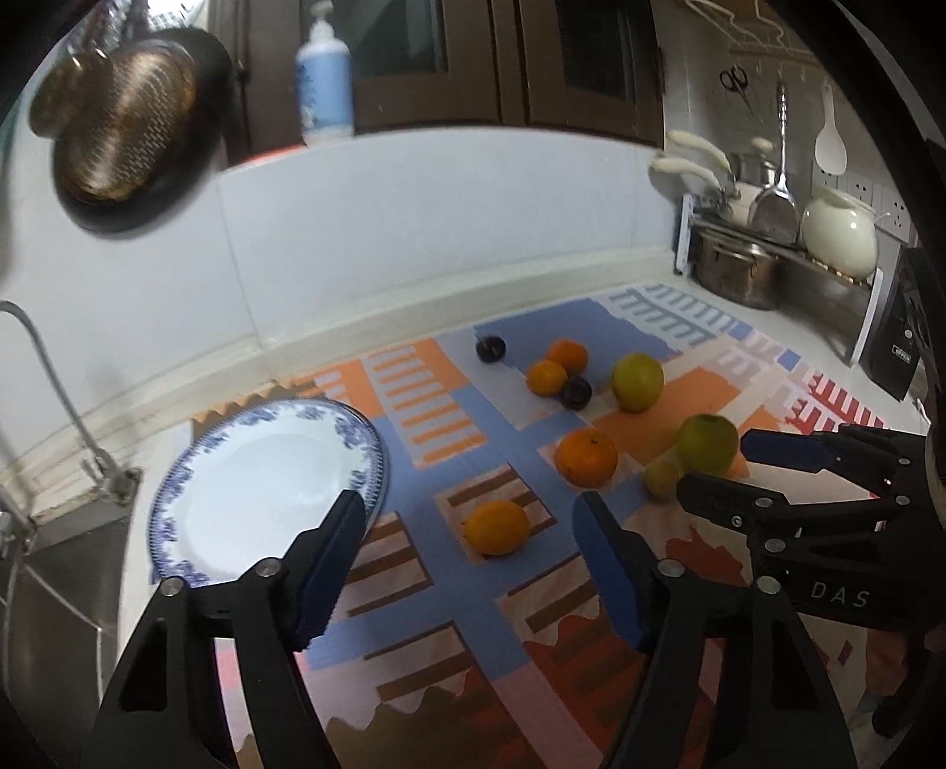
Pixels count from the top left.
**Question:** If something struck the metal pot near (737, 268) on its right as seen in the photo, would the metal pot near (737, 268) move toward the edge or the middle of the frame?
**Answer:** The middle.

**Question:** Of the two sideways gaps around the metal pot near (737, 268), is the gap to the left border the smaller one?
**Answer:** No.

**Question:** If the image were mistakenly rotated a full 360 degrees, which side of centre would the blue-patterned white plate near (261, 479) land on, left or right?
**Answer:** Left.

